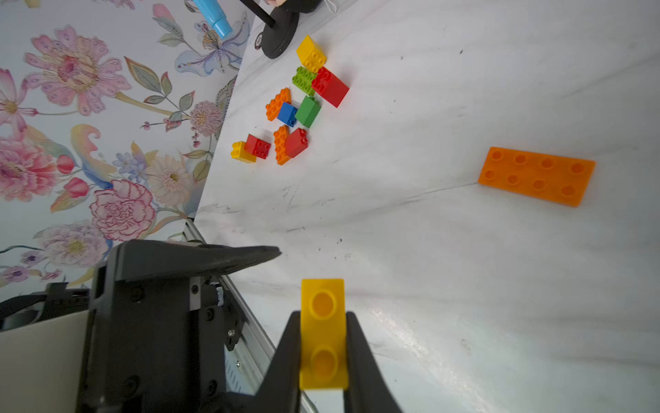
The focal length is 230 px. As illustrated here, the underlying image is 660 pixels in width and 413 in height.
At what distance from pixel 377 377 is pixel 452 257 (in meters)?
0.186

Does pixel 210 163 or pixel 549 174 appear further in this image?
pixel 210 163

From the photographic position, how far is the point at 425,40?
0.271m

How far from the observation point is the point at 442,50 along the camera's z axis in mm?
256

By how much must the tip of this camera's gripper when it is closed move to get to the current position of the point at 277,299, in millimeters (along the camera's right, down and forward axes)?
(-72, 101, 276)

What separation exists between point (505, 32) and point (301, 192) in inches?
11.52

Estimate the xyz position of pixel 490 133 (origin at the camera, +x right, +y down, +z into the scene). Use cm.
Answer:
(15.7, -5.5, 21.4)

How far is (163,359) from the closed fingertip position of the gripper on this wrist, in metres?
0.088

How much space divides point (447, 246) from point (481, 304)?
0.168 feet

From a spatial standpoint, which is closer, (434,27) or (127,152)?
(434,27)

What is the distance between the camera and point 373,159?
293mm

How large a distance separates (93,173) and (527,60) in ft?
2.606

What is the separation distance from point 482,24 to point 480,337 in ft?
0.908

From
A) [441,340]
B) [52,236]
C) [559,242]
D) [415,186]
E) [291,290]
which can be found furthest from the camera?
[52,236]

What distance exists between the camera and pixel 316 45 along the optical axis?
36.6cm

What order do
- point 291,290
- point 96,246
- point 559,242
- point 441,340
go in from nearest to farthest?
point 559,242, point 441,340, point 291,290, point 96,246

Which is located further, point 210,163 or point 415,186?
point 210,163

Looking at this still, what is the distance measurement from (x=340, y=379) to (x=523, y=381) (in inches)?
7.57

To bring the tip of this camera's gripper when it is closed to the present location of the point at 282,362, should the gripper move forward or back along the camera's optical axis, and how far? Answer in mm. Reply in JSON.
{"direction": "back", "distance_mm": 24}

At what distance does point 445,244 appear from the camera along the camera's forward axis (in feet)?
0.734

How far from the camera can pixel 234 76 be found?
2.184ft

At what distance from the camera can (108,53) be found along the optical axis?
497 mm

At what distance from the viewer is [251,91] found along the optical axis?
54.7cm

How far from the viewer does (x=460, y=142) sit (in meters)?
0.230

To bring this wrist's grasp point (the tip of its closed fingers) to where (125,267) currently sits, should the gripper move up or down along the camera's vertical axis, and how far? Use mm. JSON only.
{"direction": "up", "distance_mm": 20}

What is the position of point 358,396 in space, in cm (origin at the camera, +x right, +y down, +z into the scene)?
(1.0, 5.2, 6.5)

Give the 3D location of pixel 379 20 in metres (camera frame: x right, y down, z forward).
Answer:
(0.080, -0.231, 0.322)
